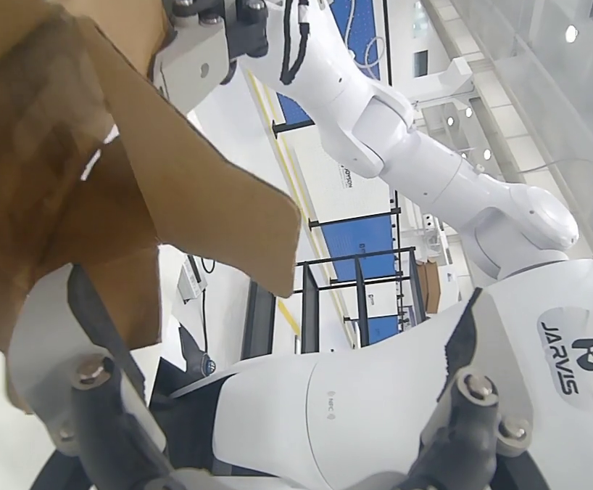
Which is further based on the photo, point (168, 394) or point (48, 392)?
point (168, 394)

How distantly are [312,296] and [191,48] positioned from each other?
211.5cm

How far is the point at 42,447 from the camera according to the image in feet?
0.848

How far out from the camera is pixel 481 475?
0.065m

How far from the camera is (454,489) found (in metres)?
0.061

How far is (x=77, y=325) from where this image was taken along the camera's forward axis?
0.087 meters

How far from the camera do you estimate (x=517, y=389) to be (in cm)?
8.5

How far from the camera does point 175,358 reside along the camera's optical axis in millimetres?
826

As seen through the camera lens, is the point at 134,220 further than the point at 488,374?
Yes

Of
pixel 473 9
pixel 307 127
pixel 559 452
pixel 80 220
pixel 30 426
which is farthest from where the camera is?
pixel 473 9

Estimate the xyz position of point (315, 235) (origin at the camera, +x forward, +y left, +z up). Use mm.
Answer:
(4176, -228, 108)

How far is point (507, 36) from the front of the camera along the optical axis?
496.5 cm

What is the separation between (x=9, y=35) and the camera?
66 millimetres

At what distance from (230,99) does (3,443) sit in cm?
263.7

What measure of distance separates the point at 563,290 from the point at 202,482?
1.402 ft

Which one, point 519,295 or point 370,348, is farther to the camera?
point 370,348

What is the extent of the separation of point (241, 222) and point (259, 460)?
498mm

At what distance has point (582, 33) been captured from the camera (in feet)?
12.756

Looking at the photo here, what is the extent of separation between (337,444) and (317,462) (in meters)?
0.043

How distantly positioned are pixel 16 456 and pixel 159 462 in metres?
0.275

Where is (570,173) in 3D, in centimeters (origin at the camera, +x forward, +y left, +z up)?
(432.8, -343.5, 90.7)

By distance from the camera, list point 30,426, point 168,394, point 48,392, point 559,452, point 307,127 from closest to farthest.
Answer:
point 48,392 → point 30,426 → point 559,452 → point 168,394 → point 307,127

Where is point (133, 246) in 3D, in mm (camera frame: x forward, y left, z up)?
(127, 60, 0)
